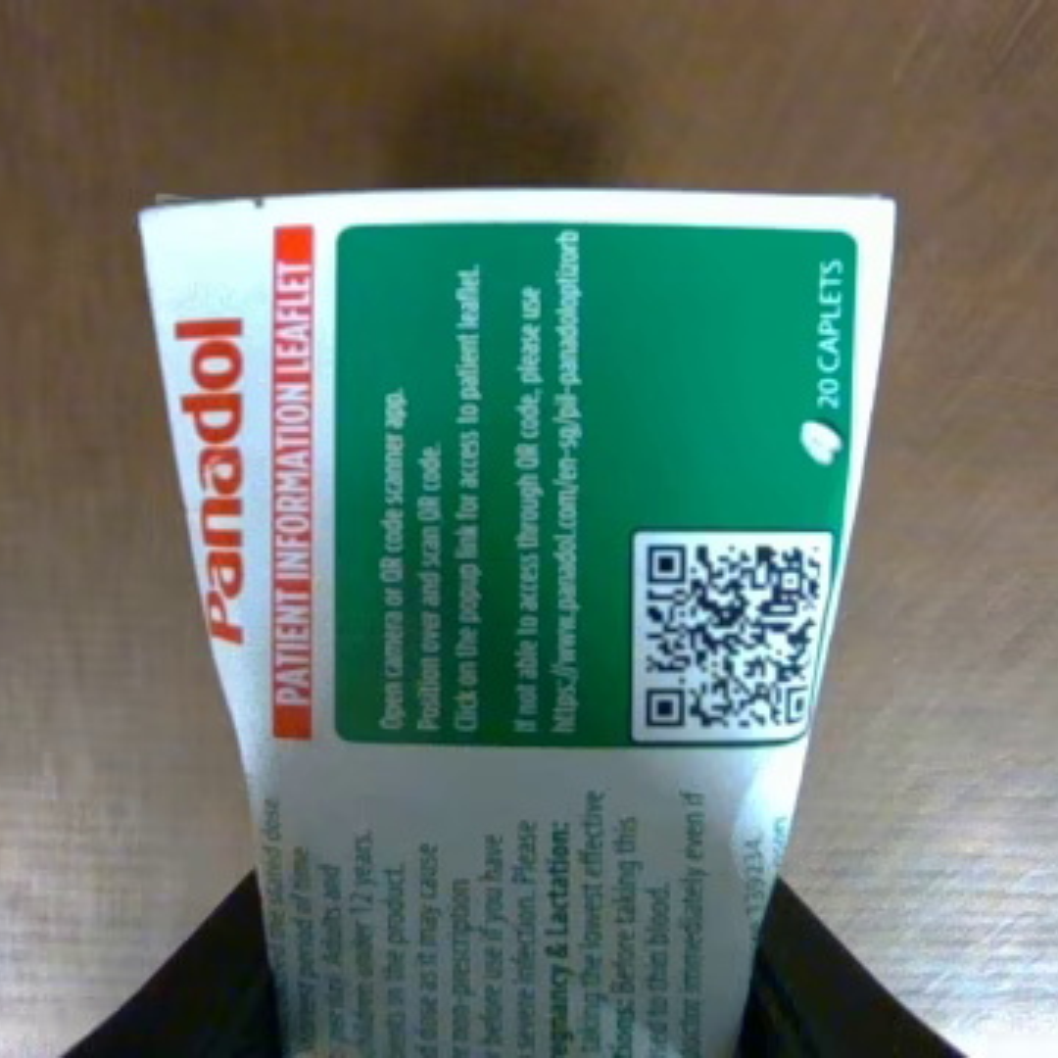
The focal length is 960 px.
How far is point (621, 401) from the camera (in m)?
0.060
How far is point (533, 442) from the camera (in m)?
0.061
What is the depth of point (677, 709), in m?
0.064
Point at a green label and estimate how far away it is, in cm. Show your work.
Location: (592, 368)
Endpoints: (595, 227), (595, 745)
Span in pixels = 745 - 227 = 518 px
True span ≈ 3.4 cm
Distance from the camera = focal length · true span / span in pixels = 960 · 3.4 / 518 = 6.3 cm
